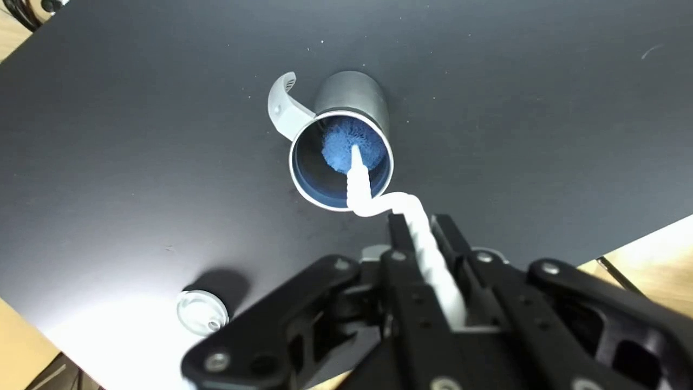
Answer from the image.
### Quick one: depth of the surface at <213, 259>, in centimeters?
Approx. 64.4 cm

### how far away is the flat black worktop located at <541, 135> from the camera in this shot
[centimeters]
Approx. 54.5 cm

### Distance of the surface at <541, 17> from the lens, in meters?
Approx. 0.488 m

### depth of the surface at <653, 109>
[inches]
Approx. 20.8 in

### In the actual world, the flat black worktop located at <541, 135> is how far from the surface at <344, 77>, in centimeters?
Approx. 28.2 cm

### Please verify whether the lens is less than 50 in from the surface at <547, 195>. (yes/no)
Yes

